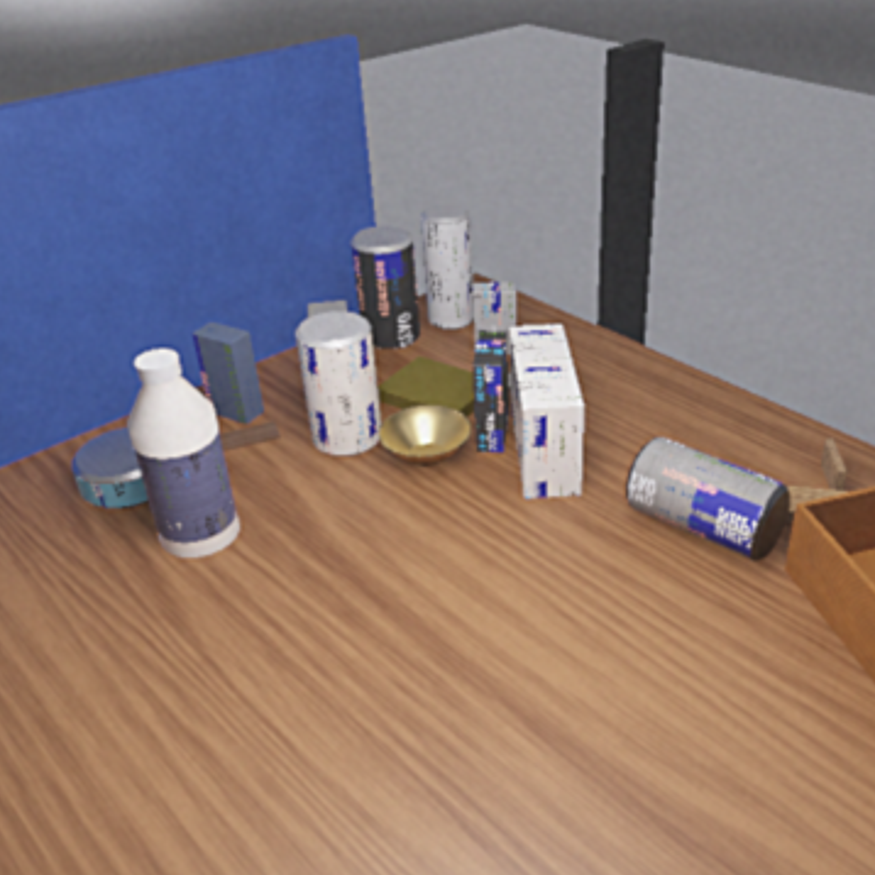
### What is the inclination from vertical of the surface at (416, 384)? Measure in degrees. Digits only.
89

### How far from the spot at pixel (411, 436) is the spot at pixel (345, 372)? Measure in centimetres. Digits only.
9.8

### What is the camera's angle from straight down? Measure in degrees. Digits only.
56

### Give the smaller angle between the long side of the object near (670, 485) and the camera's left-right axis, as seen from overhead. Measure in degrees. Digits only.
41

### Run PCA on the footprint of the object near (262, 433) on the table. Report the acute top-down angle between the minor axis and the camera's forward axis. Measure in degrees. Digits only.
20

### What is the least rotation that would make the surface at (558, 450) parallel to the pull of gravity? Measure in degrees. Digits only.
0

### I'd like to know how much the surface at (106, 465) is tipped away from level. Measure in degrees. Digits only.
2

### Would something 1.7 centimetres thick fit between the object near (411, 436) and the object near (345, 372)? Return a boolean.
false

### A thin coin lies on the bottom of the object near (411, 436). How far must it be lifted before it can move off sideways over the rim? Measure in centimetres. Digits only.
2.7

